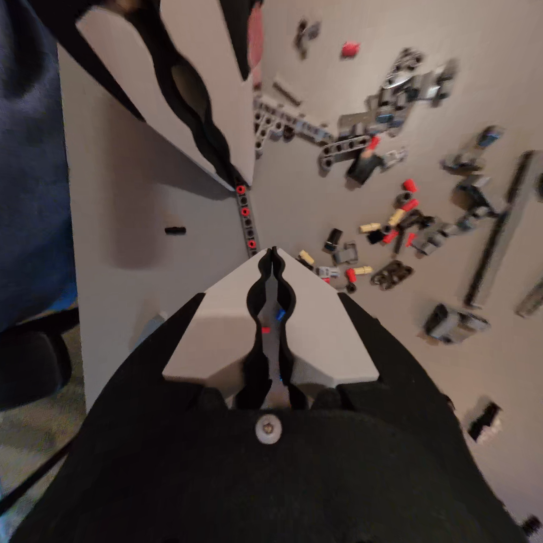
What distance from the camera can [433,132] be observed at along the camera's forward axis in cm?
14.9

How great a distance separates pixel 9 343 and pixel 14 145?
0.613ft

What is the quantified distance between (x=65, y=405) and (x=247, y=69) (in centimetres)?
175.2

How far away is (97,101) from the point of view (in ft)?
0.583

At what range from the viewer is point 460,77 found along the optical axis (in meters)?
0.141

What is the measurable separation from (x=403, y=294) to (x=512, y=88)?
0.462ft

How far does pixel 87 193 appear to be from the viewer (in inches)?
7.57

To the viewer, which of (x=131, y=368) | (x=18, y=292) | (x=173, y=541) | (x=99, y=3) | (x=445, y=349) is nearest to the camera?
(x=173, y=541)

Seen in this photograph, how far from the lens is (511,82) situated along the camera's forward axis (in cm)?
13.8

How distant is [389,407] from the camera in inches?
2.25

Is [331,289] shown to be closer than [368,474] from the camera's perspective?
No

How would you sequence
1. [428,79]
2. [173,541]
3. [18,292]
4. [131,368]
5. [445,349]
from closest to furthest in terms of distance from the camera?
[173,541] < [131,368] < [428,79] < [445,349] < [18,292]

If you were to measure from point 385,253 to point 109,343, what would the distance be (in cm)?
25.3

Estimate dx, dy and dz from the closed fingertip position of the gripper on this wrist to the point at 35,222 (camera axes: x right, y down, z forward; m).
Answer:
(-0.184, -0.023, 0.025)

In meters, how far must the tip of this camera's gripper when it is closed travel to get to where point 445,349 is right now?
0.151

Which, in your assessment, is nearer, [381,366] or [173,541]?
[173,541]

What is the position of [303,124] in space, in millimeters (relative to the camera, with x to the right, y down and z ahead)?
(22, -99, 154)

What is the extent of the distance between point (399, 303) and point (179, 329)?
0.518ft

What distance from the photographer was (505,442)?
6.92 inches

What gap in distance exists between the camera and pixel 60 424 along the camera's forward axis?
4.073 feet

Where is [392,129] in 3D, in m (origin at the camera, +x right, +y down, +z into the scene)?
(0.080, -0.094, 0.151)

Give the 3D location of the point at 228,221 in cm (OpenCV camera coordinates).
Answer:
(-3.4, -4.0, 17.9)

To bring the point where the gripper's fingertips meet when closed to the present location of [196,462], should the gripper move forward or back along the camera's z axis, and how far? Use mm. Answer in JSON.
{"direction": "back", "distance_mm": 108}

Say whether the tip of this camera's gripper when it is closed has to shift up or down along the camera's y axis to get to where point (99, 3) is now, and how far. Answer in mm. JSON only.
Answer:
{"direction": "up", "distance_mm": 95}

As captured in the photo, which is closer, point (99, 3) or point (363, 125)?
point (99, 3)

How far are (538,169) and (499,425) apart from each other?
0.179 meters

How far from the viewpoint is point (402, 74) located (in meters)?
0.140
